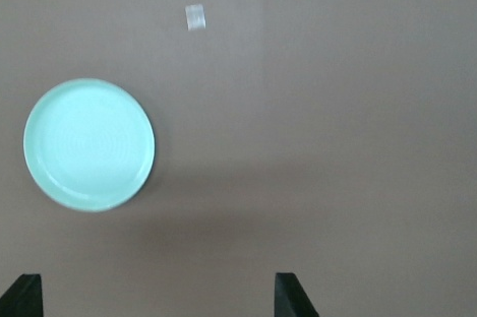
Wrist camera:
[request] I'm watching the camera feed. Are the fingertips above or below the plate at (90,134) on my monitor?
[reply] Below.
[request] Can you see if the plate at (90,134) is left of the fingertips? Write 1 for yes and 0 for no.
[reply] 1
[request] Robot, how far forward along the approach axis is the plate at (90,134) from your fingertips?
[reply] Around 15.9 in.
